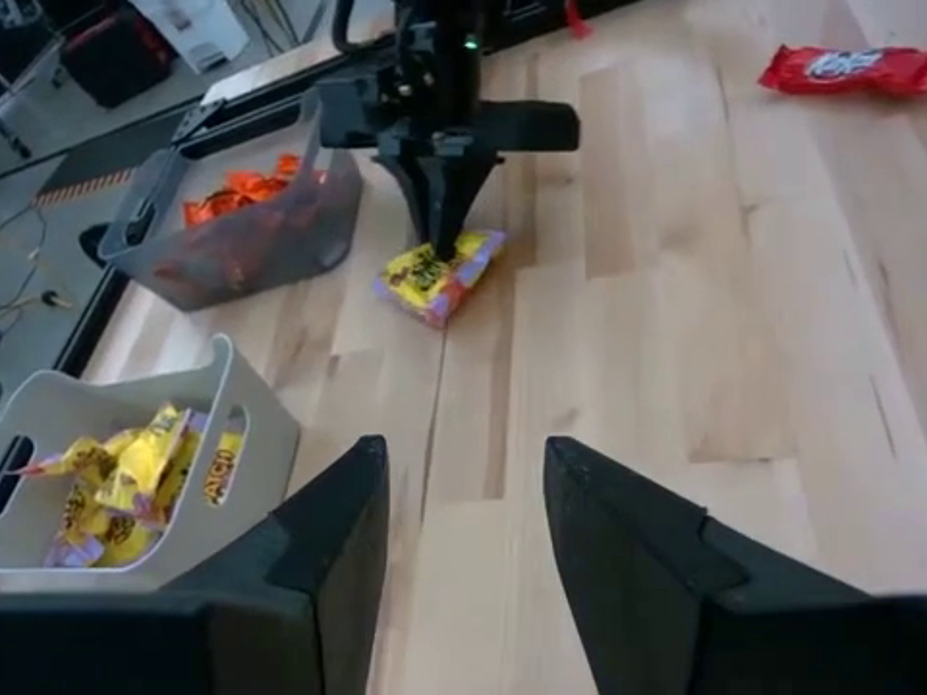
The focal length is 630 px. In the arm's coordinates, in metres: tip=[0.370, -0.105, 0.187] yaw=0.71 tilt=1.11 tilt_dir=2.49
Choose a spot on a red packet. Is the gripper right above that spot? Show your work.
Red packet: at (854, 72)
Going straight down, the gripper lands: below the picture
Error right in the picture: about 0.196 m
Error up in the picture: about 0.293 m
Picture right, in the arm's axes = (cos(yaw), sin(yaw)) = (cos(0.71), sin(0.71)) = (0.758, 0.652)
Picture up, in the arm's axes = (-sin(yaw), cos(yaw)) = (-0.652, 0.758)
Move = error right * picture right + error up * picture up = 0.196 * (0.758, 0.652) + 0.293 * (-0.652, 0.758) = (-0.042, 0.350) m
Target = tip + move = (0.370, -0.105) + (-0.042, 0.350) = (0.328, 0.245) m
Length of the move = sqrt((-0.042)^2 + 0.350^2) = 0.353 m
Lined up (within 0.02 m)? 0.353 >= 0.02, so no
